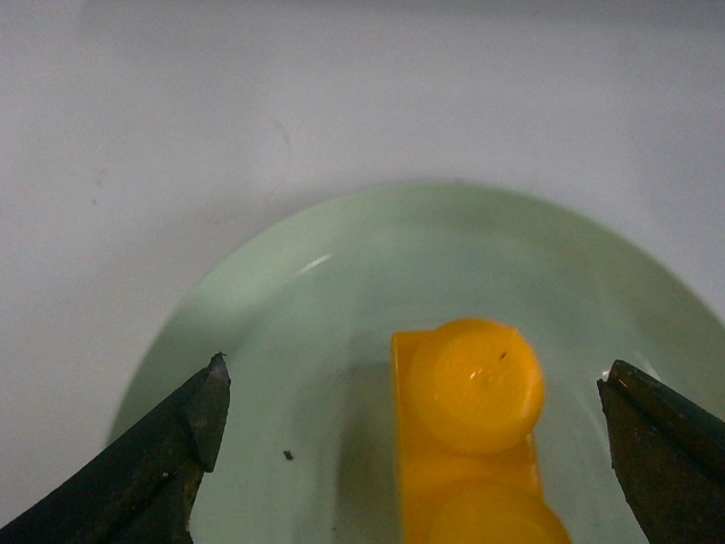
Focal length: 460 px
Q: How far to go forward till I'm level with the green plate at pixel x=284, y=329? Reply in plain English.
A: The fingertips would draw level with the green plate at pixel x=284, y=329 after a forward move of 4.1 cm.
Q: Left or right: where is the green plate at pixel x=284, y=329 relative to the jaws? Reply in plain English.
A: Aligning the TCP with the green plate at pixel x=284, y=329 requires a shift to the left.
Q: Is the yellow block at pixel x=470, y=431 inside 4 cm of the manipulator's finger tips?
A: Yep.
